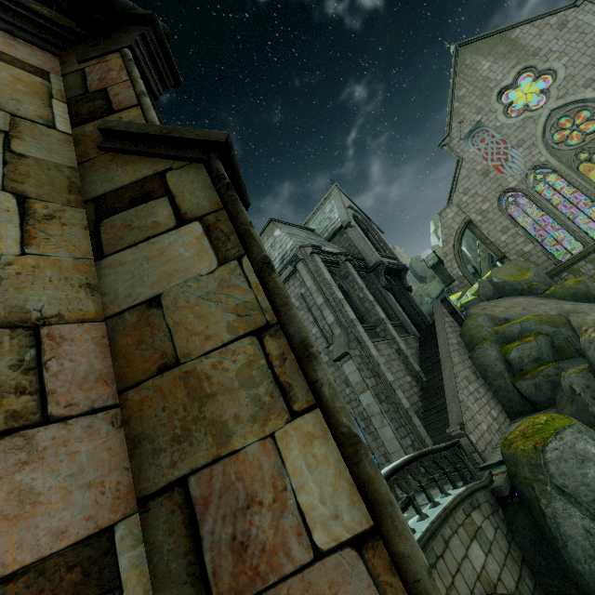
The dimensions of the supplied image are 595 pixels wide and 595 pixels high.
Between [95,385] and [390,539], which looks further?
[95,385]

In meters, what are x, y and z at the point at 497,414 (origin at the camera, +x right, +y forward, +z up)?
(9.18, 13.62, -5.34)

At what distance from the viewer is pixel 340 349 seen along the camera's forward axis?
554 inches

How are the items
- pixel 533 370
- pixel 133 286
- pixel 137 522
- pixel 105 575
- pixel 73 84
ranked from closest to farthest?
pixel 105 575, pixel 137 522, pixel 133 286, pixel 73 84, pixel 533 370

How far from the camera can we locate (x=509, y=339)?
51.2ft

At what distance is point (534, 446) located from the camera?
319 inches

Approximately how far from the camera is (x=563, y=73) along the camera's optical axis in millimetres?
21219

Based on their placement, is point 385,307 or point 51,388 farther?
point 385,307

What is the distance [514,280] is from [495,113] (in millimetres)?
14328

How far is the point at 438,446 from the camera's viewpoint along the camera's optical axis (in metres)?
8.55

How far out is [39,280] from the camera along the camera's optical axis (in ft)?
5.02

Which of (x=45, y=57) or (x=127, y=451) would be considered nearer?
(x=127, y=451)

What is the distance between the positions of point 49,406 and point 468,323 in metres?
19.3

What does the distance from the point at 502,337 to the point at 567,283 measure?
6468mm

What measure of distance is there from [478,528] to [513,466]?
2403 millimetres

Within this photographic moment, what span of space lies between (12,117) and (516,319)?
2052 cm

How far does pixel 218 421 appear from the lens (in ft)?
4.36

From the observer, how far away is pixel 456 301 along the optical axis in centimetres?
2389

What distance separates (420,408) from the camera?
14508mm

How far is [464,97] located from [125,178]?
32.8m

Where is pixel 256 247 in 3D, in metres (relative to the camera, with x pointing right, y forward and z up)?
(-0.23, 1.67, 0.28)

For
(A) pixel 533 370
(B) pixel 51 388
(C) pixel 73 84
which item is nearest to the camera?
(B) pixel 51 388

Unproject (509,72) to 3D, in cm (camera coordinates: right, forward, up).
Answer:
(1672, 2352, 1782)
